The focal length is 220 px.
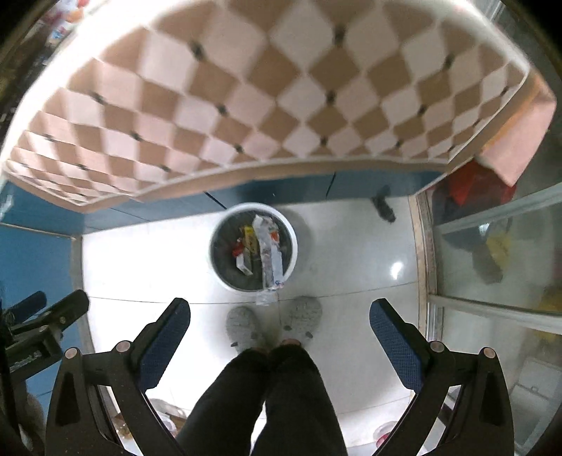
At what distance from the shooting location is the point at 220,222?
576mm

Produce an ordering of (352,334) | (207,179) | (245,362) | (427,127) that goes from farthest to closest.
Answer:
(352,334) → (245,362) → (207,179) → (427,127)

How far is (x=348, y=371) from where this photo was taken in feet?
2.416

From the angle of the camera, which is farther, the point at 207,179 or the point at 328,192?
the point at 328,192

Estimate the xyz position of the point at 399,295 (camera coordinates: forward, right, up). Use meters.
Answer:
(0.757, 0.481, -0.228)

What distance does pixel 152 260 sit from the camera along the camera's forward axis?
839 mm

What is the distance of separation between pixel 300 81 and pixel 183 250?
0.810 metres

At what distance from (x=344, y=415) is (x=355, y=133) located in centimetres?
106.3

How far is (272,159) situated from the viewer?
0.300 meters

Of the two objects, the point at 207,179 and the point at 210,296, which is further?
the point at 210,296

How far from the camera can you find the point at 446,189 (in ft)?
2.181

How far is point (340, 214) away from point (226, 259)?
451 mm

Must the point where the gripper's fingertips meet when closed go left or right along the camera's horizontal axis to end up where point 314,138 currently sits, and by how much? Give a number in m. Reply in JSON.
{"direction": "right", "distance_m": 0.045}

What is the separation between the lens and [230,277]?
2.012ft

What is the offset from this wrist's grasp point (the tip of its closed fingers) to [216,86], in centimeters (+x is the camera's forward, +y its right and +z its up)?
(3.1, -5.9, 17.8)

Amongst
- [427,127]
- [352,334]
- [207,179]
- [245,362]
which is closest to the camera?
[427,127]

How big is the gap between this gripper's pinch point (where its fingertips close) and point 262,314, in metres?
0.704

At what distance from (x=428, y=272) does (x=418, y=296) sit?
0.109 m

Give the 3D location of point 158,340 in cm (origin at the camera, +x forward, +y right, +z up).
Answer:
(7.2, -4.9, -4.2)

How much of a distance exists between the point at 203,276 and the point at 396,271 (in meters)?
0.765

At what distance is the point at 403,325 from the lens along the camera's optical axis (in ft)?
0.255

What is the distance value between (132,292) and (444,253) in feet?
4.463

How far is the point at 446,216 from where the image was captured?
68.4 centimetres

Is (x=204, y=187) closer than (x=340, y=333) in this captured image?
Yes

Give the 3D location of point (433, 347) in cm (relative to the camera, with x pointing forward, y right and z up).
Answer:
(6.1, 6.0, -4.3)

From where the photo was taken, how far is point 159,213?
0.707 meters

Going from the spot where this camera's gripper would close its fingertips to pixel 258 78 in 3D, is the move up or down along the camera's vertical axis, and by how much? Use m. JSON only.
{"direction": "up", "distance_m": 0.182}
